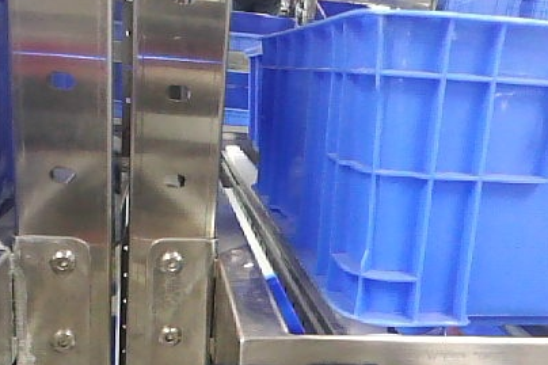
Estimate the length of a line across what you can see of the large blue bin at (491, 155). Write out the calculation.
Actual size ≈ 17.6 cm
Edges: (491, 18), (491, 320)
Size in pixels = 320 − 18 = 302 px
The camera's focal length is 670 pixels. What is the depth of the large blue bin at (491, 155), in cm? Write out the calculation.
Depth = focal length × actual size ÷ size in pixels = 670 × 17.6 ÷ 302 = 39.0 cm
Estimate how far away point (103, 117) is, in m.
0.366
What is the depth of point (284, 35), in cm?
60.6
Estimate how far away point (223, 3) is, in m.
0.366
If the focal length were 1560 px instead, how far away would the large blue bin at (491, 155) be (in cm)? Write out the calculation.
Depth = focal length × actual size ÷ size in pixels = 1560 × 17.6 ÷ 302 = 90.9 cm
